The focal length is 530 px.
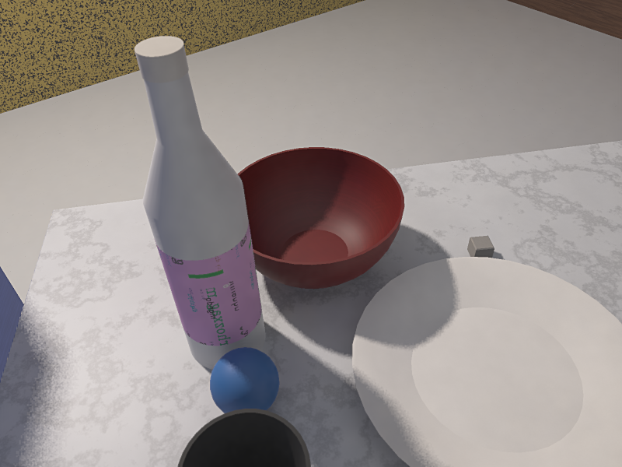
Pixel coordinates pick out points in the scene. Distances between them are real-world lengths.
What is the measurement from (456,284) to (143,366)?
0.33 meters

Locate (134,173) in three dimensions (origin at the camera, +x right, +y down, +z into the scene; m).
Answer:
(-0.710, -0.242, 2.141)

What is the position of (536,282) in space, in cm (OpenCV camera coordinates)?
(23.3, 5.1, 55.2)

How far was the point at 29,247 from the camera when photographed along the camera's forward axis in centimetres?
184.4

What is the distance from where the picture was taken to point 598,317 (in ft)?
1.69

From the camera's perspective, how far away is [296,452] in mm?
368

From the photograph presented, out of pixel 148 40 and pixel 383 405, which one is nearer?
pixel 148 40

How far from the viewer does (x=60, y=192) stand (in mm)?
2064

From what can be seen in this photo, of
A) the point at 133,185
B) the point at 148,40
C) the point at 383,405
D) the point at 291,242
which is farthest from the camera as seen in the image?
the point at 133,185

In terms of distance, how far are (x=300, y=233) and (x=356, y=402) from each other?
0.23 meters

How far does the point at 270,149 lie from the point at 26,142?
3.557 feet

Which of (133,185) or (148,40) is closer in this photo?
(148,40)

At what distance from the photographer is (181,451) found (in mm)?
451

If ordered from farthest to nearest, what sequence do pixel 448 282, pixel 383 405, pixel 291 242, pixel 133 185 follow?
1. pixel 133 185
2. pixel 291 242
3. pixel 448 282
4. pixel 383 405

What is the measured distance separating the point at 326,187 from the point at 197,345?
25.6cm

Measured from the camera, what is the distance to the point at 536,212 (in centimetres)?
65.7

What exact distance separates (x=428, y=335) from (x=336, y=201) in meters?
0.20

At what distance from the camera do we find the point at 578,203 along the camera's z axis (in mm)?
666

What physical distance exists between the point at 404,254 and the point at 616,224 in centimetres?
26.1

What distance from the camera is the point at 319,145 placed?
7.342ft

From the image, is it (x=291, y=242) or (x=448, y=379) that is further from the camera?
(x=291, y=242)

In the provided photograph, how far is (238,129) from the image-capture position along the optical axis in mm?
2354

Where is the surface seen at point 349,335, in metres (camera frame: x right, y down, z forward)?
(0.038, 0.102, 0.532)
